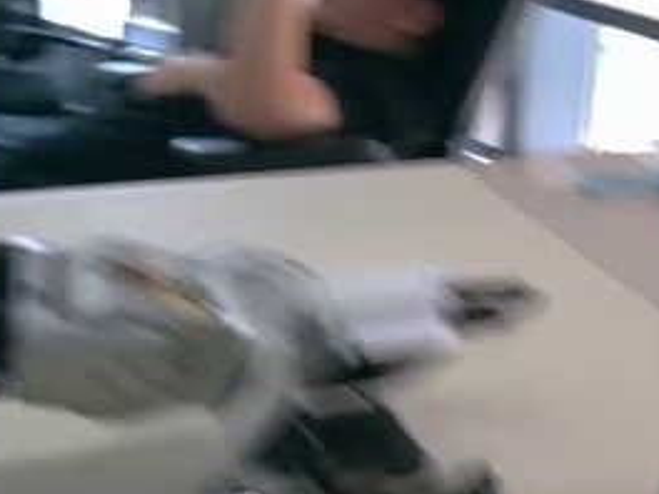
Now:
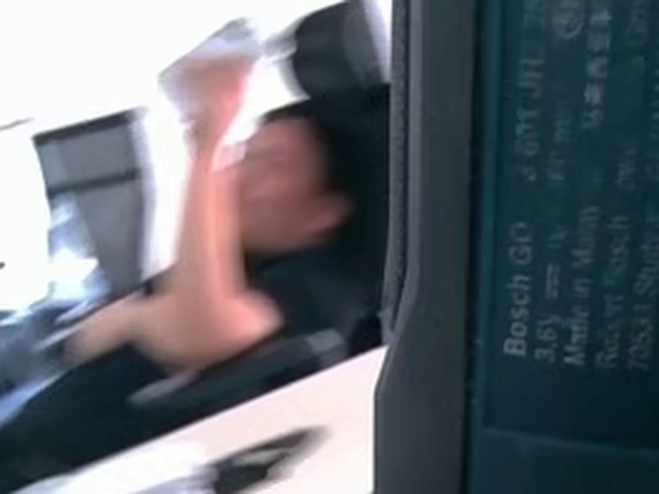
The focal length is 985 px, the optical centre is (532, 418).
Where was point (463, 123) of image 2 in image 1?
moved
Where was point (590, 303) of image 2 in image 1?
moved
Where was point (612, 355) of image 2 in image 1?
moved
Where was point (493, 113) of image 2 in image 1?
moved
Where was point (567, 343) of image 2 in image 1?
moved
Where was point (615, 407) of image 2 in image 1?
moved
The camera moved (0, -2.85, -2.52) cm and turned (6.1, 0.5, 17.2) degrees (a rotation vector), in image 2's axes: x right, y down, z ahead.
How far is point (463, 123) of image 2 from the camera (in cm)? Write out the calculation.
In image 1: it moved, so can't triangulate
Depth ≈ 6.1 cm
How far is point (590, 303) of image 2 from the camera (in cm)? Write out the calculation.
In image 1: it moved, so can't triangulate
Depth ≈ 6.2 cm
